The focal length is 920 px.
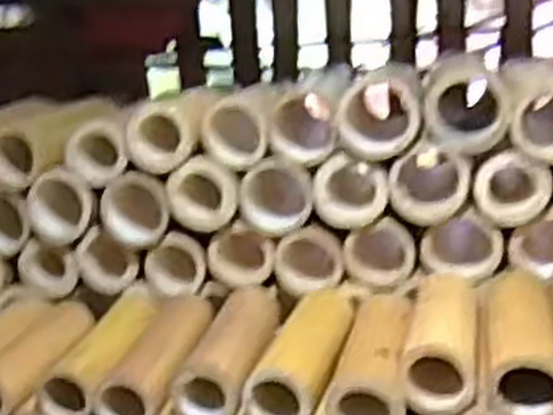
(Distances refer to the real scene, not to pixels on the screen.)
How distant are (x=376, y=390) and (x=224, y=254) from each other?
9.84 inches

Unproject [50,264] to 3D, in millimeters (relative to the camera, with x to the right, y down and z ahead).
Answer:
(-220, 56, 879)

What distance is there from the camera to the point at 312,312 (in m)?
0.81

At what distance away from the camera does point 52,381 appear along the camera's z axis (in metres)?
0.71

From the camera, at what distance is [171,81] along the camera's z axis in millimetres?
1153

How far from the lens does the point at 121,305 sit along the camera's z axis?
861 mm

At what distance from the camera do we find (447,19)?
1.10m

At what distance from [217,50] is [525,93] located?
0.47 m

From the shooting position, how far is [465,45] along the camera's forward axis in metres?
1.10

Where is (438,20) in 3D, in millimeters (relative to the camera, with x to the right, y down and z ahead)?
(181, -212, 1102)

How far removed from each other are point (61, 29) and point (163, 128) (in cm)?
40.7

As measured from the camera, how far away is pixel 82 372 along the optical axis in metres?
0.71

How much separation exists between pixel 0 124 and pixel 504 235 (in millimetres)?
461

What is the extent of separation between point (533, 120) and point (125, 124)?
341 millimetres

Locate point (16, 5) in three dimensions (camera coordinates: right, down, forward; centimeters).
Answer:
(-33.4, -26.1, 116.6)

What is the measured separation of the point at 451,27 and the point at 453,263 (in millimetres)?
360

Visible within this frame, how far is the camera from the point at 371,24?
1.11 metres

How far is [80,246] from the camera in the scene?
0.87 metres
